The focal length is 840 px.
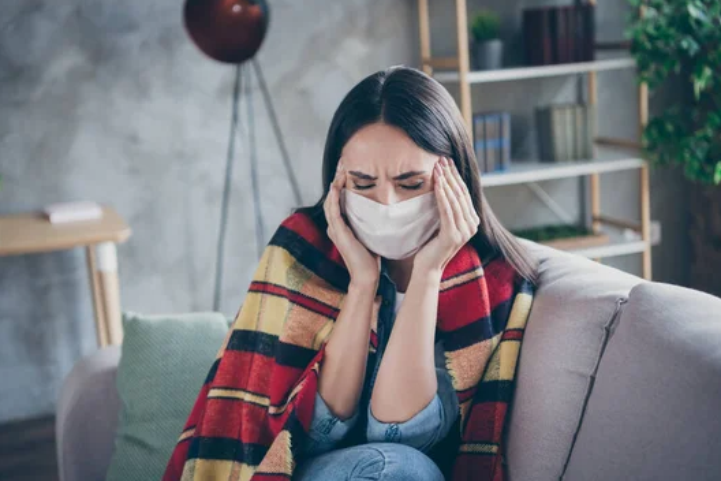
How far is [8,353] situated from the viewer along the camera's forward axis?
9.94 ft

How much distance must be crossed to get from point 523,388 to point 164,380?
2.27ft

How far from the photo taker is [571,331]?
1.27 meters

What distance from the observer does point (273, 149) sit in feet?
10.6

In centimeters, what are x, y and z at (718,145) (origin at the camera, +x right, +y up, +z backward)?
(117, 31, -276)

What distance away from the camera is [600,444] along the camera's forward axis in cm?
115

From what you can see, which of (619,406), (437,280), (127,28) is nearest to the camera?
(619,406)

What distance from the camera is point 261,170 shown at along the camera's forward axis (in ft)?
10.6

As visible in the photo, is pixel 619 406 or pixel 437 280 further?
pixel 437 280

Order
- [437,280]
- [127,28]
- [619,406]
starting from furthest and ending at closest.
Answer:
[127,28]
[437,280]
[619,406]

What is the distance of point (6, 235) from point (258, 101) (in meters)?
1.06

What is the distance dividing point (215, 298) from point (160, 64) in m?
0.91

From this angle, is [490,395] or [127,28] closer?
[490,395]

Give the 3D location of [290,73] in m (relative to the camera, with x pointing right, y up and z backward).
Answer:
(-0.27, 0.64, -3.19)

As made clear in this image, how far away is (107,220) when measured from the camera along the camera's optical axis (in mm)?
2724

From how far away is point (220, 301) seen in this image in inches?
129

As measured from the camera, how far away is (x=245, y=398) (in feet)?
4.71

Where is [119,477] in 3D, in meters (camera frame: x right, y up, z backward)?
(-0.44, -0.43, -1.51)

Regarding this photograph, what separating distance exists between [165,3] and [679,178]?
2.21 metres

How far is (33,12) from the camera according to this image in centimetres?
288

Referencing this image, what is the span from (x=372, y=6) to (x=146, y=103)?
37.0 inches

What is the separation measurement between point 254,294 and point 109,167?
5.85 ft

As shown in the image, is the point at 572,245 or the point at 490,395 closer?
the point at 490,395
